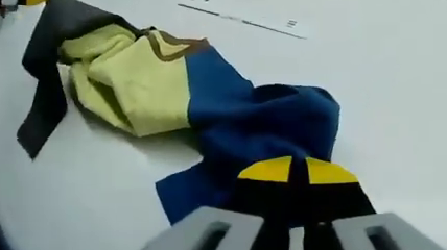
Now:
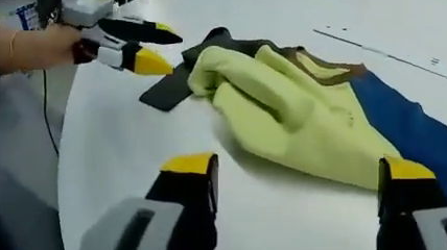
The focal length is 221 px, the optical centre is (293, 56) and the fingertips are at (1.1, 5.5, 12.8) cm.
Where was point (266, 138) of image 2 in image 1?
[101, 102]
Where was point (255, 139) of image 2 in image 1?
[93, 102]
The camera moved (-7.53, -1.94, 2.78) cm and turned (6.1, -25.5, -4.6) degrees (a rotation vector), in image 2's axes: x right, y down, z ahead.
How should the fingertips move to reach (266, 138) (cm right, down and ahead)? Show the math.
Match in image 1: (101, 102)
Lens distortion: too large to triangulate
Depth ~ 19.0 cm
Right of the camera ~ -2.4 cm
Down from the camera ~ 7.5 cm
From the fingertips = (right, down, depth) - fingertips = (-2.4, 7.5, 19.0) - (1.1, 5.5, 12.8) = (-3.5, 2.0, 6.2) cm
Is that point where the fingertips would close? no
